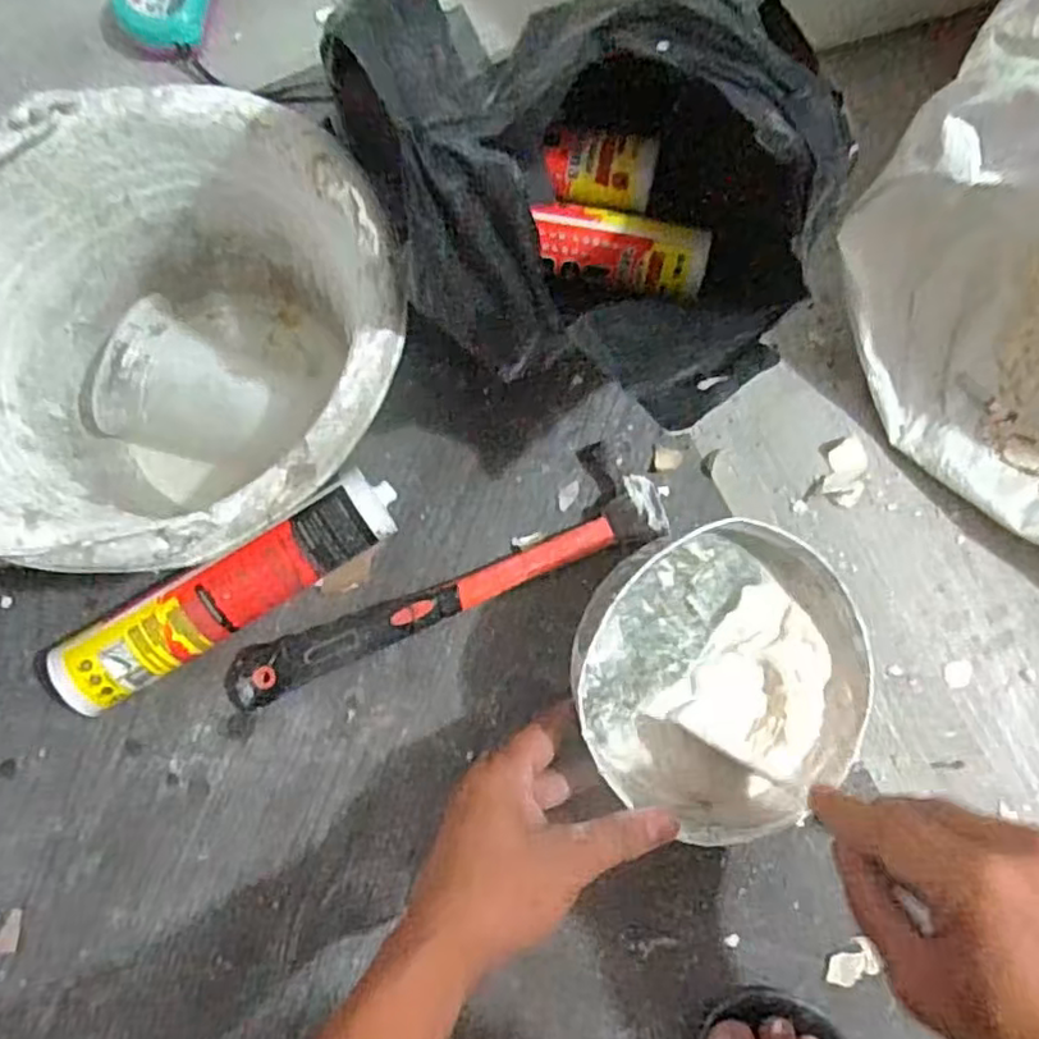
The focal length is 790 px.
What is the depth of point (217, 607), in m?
0.470
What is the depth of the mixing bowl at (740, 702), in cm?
46.0
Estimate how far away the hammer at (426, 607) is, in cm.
51.0
